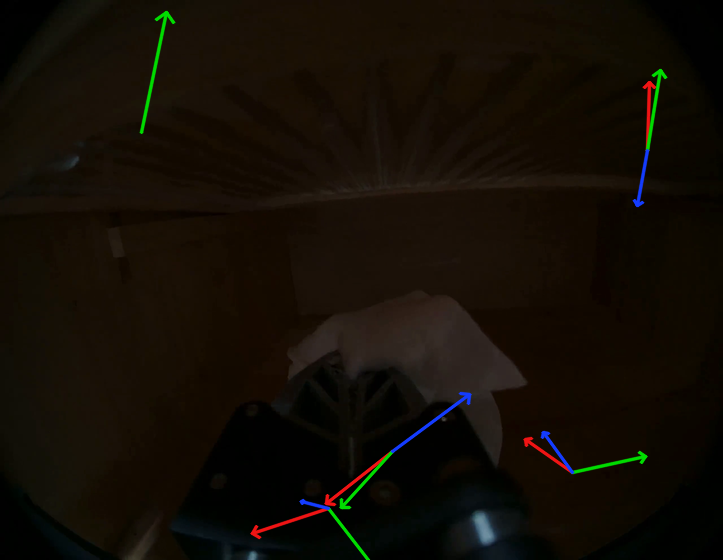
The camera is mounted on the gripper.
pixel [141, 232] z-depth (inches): 5.1
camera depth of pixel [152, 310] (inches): 5.4
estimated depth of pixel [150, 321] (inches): 5.3
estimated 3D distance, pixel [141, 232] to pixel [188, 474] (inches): 5.4
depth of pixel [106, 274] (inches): 4.3
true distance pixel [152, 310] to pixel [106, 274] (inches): 1.4
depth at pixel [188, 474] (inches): 5.3
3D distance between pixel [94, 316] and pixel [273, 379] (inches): 5.7
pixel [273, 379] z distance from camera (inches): 8.7
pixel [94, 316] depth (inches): 4.0
